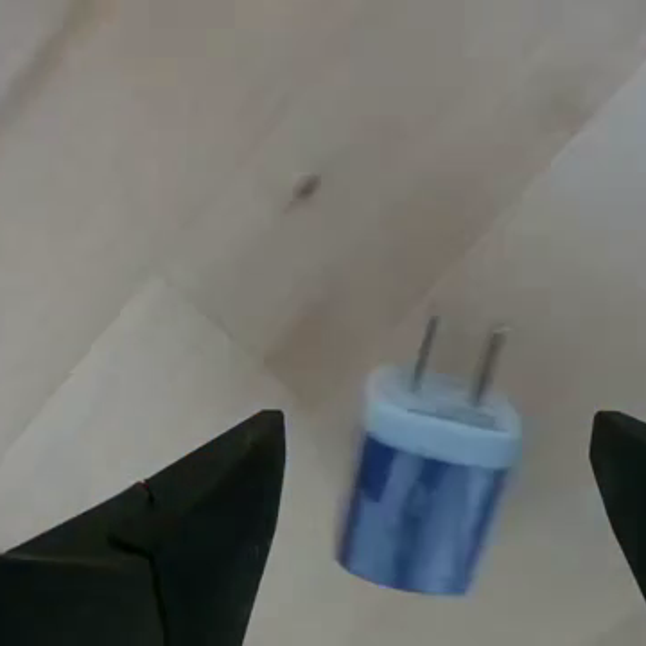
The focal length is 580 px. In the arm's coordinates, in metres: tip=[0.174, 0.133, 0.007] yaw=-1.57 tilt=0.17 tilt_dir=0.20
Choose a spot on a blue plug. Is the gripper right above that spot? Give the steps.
Blue plug: pixel (429, 483)
Spot straight below the gripper: (436, 431)
Error right in the picture ≈ -0.002 m
Error up in the picture ≈ -0.005 m
Picture right, in the arm's axes = (cos(yaw), sin(yaw)) = (cos(-1.57), sin(-1.57)) = (0.001, -1.000)
Picture up, in the arm's axes = (-sin(yaw), cos(yaw)) = (1.000, 0.001)
Move = error right × picture right + error up × picture up = -0.002 × (0.001, -1.000) + (-0.005) × (1.000, 0.001) = (-0.005, 0.002) m
Target = tip + move = (0.174, 0.133) + (-0.005, 0.002) = (0.169, 0.135) m
Length of the move = √((-0.005)² + 0.002²) = 0.005 m
Lined up (within 0.02 m)? 0.005 < 0.02, so yes
